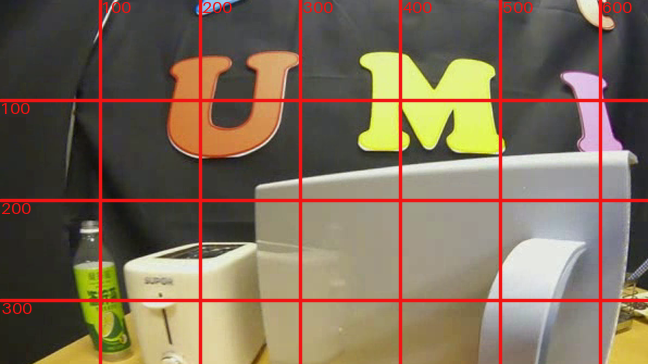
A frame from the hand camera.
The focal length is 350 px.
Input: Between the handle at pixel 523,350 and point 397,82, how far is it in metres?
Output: 0.755
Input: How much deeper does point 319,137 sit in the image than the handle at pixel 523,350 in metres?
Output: 0.654
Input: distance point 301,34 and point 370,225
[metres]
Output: 0.751
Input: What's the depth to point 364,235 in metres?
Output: 0.192
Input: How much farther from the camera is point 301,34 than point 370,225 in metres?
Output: 0.600
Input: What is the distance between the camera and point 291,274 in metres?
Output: 0.269
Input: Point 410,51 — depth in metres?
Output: 0.775
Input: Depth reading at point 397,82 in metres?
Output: 0.761
